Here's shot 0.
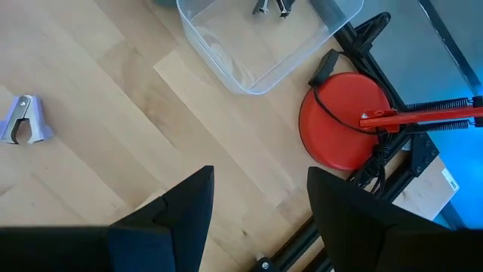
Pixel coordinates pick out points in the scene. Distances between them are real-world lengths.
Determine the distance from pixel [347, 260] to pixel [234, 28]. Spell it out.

thirteen inches

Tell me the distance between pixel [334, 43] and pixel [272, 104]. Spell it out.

five inches

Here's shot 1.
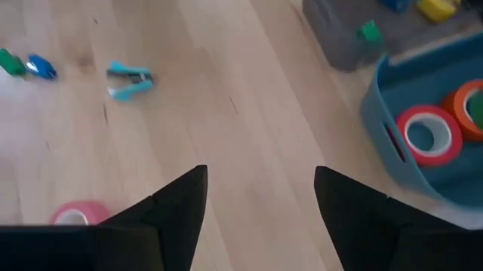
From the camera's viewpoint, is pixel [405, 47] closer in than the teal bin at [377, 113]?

no

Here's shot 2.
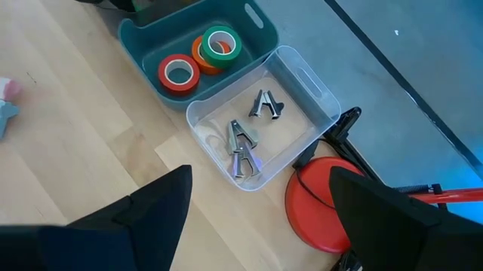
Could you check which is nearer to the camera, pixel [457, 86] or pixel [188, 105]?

pixel [188, 105]

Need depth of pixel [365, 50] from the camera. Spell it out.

sixty-two inches

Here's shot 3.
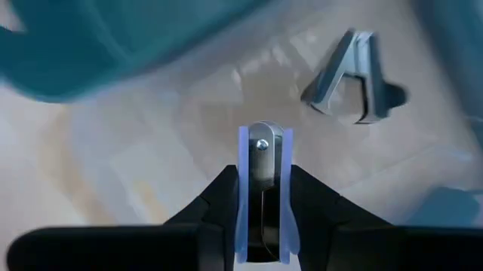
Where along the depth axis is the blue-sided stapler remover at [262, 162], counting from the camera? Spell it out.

four inches

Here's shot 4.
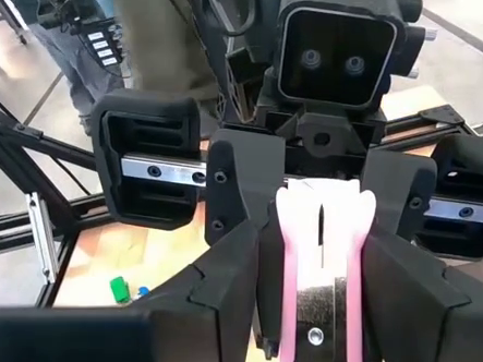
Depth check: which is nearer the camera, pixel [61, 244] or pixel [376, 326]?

pixel [376, 326]

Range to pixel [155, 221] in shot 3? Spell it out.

eight inches

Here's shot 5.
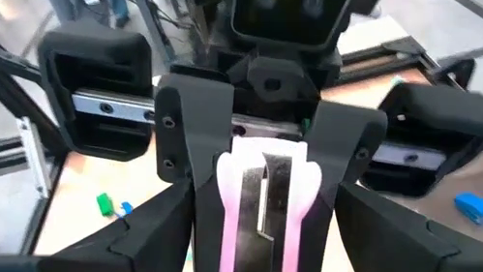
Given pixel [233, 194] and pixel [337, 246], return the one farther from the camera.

pixel [337, 246]

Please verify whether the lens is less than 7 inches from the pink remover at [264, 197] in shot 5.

yes

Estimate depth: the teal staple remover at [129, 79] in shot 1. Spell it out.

twelve inches

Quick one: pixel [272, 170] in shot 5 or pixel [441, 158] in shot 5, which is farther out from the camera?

pixel [441, 158] in shot 5

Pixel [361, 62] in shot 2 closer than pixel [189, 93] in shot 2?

no

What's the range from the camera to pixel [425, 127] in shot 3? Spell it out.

six inches

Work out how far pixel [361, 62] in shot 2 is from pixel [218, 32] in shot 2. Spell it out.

fifty-six inches

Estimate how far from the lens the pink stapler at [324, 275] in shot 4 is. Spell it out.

four inches

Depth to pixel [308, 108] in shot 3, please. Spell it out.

seven inches

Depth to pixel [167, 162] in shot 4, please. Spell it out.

six inches

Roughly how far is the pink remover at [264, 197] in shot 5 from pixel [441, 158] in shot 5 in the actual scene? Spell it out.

four inches

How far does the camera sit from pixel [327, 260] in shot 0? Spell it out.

fourteen inches

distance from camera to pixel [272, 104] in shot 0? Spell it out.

fourteen inches

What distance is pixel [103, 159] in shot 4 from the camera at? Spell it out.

six inches

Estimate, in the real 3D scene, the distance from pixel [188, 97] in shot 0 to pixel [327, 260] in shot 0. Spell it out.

twelve inches

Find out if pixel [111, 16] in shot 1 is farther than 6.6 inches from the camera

yes

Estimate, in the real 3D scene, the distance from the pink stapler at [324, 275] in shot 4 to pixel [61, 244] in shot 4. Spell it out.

twenty-seven inches

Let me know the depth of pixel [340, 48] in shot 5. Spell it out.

twenty-seven inches

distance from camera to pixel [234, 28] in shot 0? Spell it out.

thirteen inches

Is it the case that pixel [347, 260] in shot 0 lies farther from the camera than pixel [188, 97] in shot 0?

no

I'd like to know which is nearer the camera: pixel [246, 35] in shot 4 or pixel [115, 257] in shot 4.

pixel [246, 35] in shot 4

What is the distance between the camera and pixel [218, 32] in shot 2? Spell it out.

fifteen inches

